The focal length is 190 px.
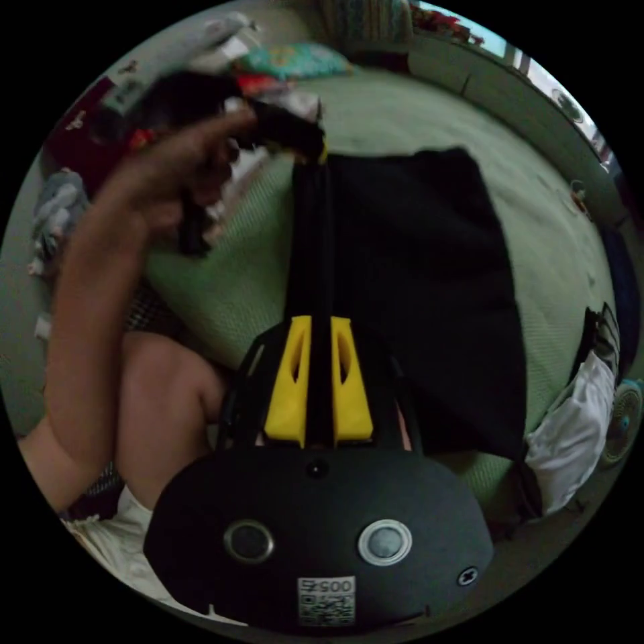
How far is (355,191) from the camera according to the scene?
0.563ft

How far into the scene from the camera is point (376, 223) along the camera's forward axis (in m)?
0.168

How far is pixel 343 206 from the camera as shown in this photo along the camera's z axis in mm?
174

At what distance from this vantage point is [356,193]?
17.1 cm

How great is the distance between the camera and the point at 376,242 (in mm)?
169
